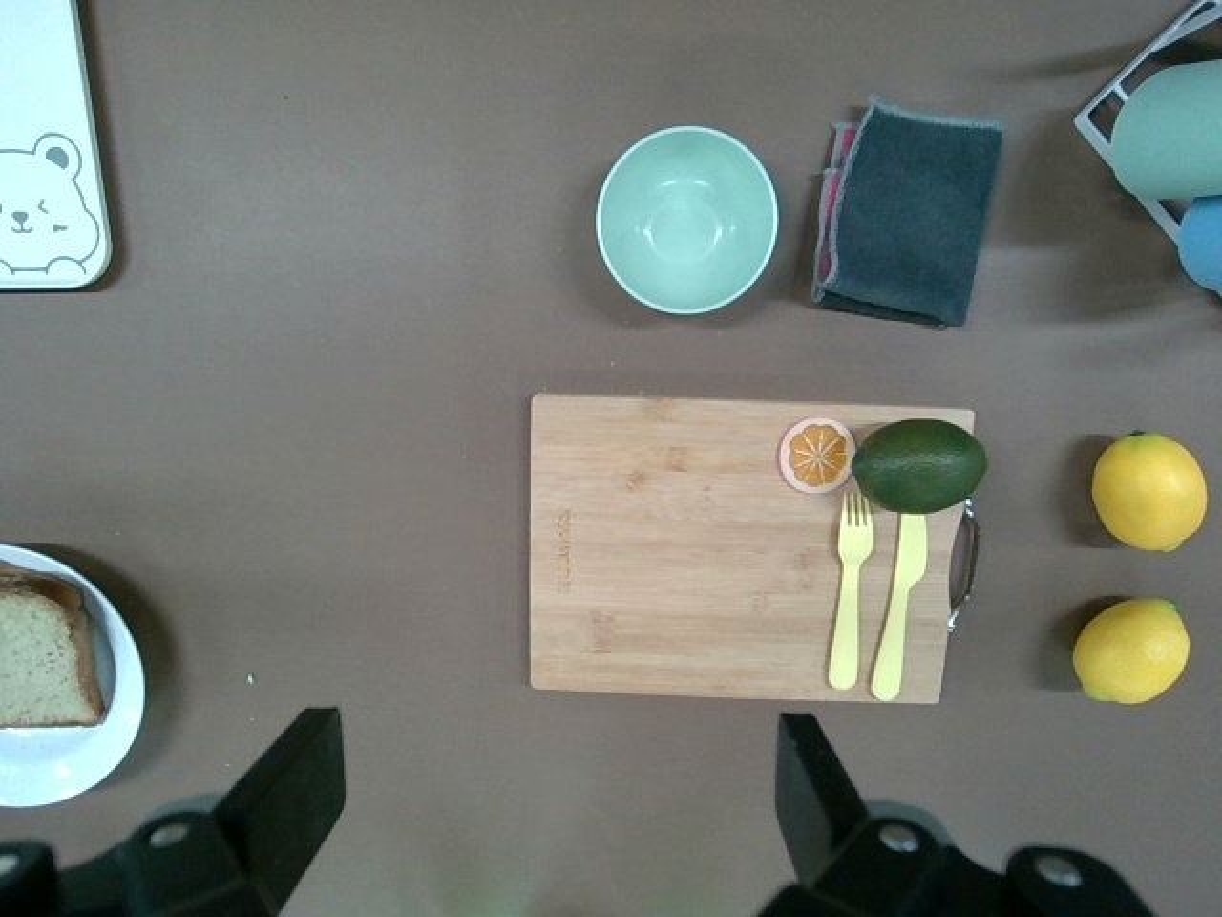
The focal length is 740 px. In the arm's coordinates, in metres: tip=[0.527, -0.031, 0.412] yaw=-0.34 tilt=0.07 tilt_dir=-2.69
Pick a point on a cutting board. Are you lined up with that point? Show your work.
Cutting board: pixel (745, 545)
Spot straight below the gripper: (620, 455)
Error right in the picture ≈ 0.095 m
Error up in the picture ≈ -0.070 m
Picture right, in the arm's axes = (cos(yaw), sin(yaw)) = (cos(-0.34), sin(-0.34)) = (0.943, -0.333)
Picture up, in the arm's axes = (-sin(yaw), cos(yaw)) = (0.333, 0.943)
Move = error right × picture right + error up × picture up = 0.095 × (0.943, -0.333) + (-0.070) × (0.333, 0.943) = (0.066, -0.098) m
Target = tip + move = (0.527, -0.031) + (0.066, -0.098) = (0.593, -0.129) m
Length of the move = √(0.066² + (-0.098)²) = 0.118 m
Lined up (within 0.02 m)? 0.118 ≥ 0.02, so no
